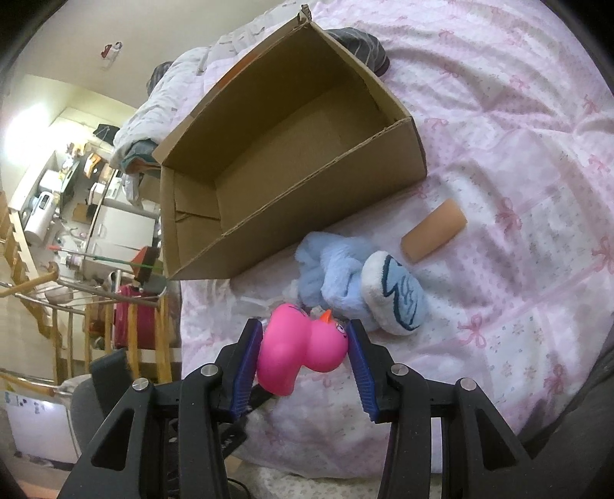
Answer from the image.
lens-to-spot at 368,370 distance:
7.7 centimetres.
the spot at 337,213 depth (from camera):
20.8 centimetres.
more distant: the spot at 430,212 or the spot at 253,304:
The spot at 253,304.
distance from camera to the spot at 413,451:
4.1 centimetres.
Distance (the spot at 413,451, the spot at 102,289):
287.6 centimetres.
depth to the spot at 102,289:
185.0 centimetres.
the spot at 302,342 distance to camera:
9.8 centimetres.
